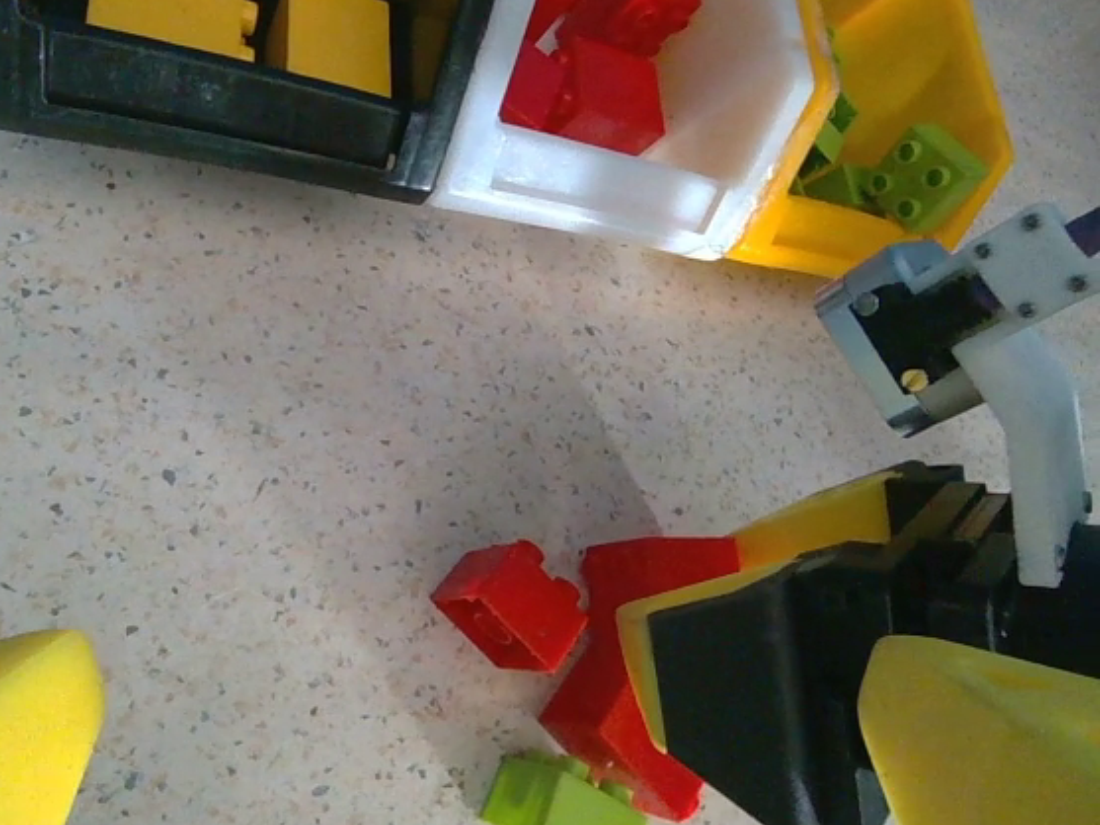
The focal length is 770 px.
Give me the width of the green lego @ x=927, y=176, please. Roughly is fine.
0.03 metres.
